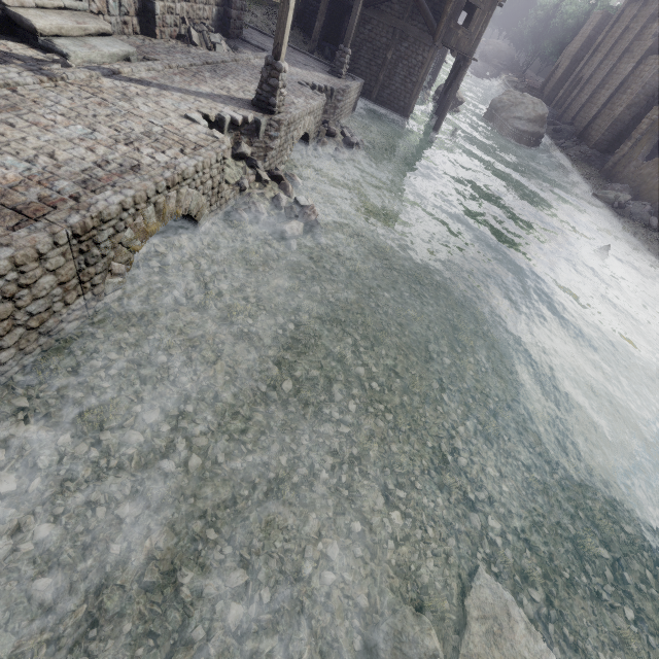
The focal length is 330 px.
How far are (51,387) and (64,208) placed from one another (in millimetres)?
2523

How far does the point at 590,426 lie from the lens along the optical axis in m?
8.84

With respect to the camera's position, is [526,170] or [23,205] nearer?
[23,205]

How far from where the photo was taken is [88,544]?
381 cm

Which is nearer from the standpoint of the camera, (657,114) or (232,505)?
(232,505)

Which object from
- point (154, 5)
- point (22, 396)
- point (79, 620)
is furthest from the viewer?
point (154, 5)

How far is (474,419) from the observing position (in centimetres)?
751

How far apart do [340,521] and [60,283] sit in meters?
5.31

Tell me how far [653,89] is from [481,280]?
35130mm

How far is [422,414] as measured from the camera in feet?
23.1

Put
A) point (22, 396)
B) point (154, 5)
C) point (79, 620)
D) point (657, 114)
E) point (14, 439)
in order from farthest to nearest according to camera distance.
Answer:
point (657, 114) > point (154, 5) > point (22, 396) > point (14, 439) > point (79, 620)

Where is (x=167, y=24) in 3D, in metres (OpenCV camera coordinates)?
(-5.59, -10.53, 11.36)

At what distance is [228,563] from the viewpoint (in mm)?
4203

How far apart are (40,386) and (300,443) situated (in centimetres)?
381

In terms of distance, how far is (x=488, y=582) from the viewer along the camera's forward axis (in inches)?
203

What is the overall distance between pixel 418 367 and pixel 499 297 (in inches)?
235

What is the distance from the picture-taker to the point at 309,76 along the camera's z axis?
15.2 metres

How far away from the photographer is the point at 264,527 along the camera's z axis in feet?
15.1

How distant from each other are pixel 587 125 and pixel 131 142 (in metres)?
47.5

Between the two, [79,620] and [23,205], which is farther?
[23,205]

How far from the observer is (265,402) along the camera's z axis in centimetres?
581

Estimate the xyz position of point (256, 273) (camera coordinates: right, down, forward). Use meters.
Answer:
(-1.71, -1.32, 7.77)

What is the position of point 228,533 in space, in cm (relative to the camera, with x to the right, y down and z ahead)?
(-136, 273, 440)
